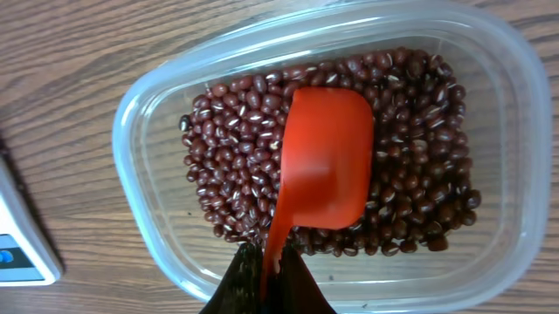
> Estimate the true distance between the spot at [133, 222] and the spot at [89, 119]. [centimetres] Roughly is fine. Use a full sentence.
The real-world distance between the spot at [133, 222] and the spot at [89, 119] is approximately 9 cm.
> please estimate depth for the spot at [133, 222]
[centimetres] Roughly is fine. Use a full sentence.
Seen from the camera, the spot at [133, 222] lies at a depth of 23 cm.
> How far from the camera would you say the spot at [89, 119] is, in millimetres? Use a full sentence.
The spot at [89, 119] sits 209 mm from the camera.
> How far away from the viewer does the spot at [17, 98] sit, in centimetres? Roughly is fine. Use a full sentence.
The distance between the lens and the spot at [17, 98] is 22 cm.
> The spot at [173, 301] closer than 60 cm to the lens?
yes
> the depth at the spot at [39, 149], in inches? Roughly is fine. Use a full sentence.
The camera is separated from the spot at [39, 149] by 9 in.
